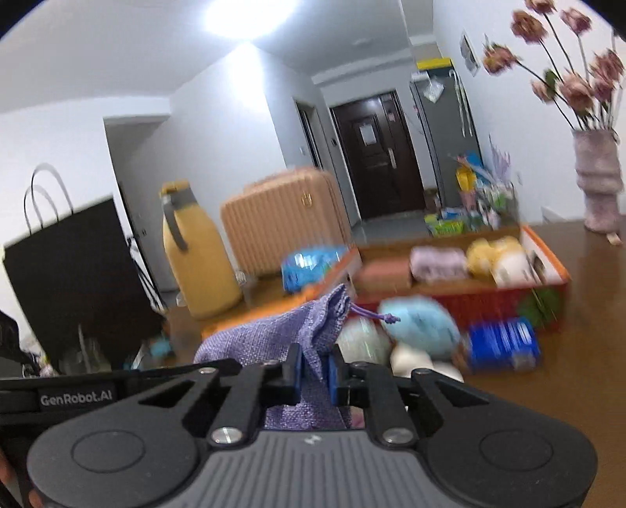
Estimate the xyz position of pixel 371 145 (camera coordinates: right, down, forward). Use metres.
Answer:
(0.953, -2.267, 4.364)

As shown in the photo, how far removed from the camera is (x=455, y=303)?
0.289m

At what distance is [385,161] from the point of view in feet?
14.442

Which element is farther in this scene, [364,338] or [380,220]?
[380,220]

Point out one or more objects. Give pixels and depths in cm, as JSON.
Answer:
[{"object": "black paper bag", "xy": [78, 281], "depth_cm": 39.1}, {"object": "ribbed peach suitcase", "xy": [281, 219], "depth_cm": 68.9}, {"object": "blue packet", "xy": [504, 344], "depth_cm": 24.1}, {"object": "yellow jug", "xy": [195, 254], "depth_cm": 59.3}, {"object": "light blue soft toy", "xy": [422, 326], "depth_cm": 25.6}]

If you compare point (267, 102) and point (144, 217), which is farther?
point (144, 217)

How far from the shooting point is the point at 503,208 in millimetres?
1696

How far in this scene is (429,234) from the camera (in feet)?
10.569

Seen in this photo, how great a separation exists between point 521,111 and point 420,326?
166.7 centimetres

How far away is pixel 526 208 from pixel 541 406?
6.058 feet

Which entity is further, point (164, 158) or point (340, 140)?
point (340, 140)

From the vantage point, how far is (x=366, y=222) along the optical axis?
4781mm

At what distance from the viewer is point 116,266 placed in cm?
46.1

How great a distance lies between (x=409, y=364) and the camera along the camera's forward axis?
0.915 feet

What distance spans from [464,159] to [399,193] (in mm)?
2274

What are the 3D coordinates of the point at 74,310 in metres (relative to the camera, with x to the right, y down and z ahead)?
(-0.419, 0.048, 0.380)

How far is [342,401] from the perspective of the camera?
0.090 m

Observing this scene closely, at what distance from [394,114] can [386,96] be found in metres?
0.338
